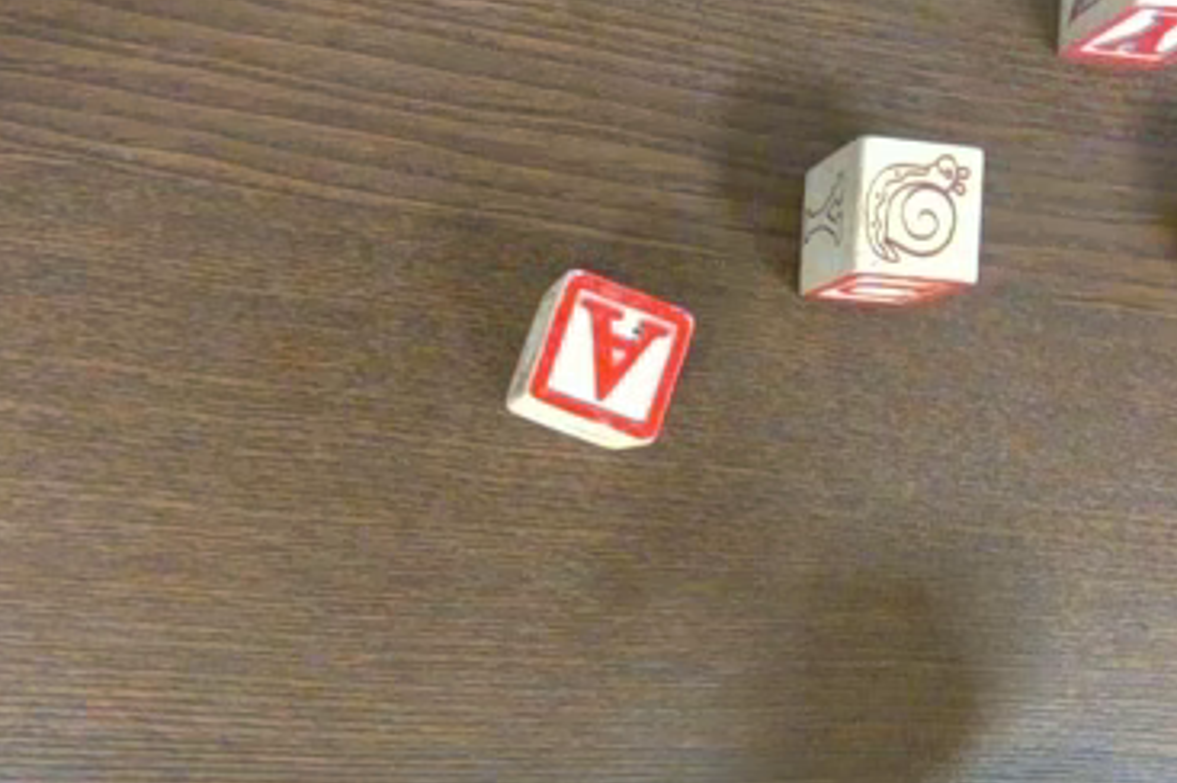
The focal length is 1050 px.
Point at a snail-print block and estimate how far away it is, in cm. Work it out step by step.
Location: (893, 194)
Edge pixels: (806, 215), (979, 227)
Span in the image = √((979 − 806)² + (227 − 215)²) = 173 px
Physical span ≈ 3.8 cm
Distance from the camera = focal length × physical span ÷ span in the image = 1050 × 3.8 ÷ 173 = 23.1 cm
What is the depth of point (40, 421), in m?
0.238
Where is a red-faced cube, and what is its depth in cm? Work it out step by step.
Location: (607, 348)
Edge pixels: (529, 334), (673, 389)
Span in the image = √((673 − 529)² + (389 − 334)²) = 154 px
Physical span ≈ 3.3 cm
Distance from the camera = focal length × physical span ÷ span in the image = 1050 × 3.3 ÷ 154 = 22.5 cm
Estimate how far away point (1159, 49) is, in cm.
26.1
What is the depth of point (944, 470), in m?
0.269
